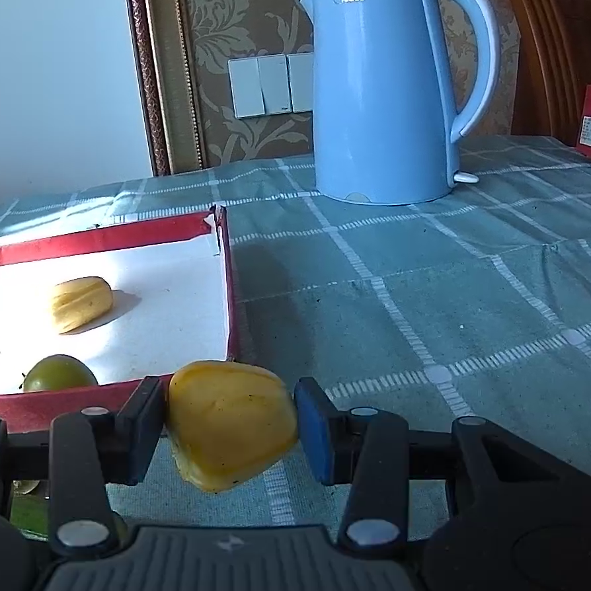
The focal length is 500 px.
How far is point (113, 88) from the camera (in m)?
0.71
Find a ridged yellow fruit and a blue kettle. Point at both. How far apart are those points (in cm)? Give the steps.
Ridged yellow fruit: pixel (231, 415), depth ≈ 12.1 cm
Blue kettle: pixel (389, 126), depth ≈ 43.4 cm
Offset across the image ≈ 22.7 cm
Depth offset = 43.4 − 12.1 = 31.3 cm
Distance = √(offset across the image² + depth offset²) = √(22.7² + 31.3²) = 38.7 cm
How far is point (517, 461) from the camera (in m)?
0.07
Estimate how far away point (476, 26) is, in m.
0.38
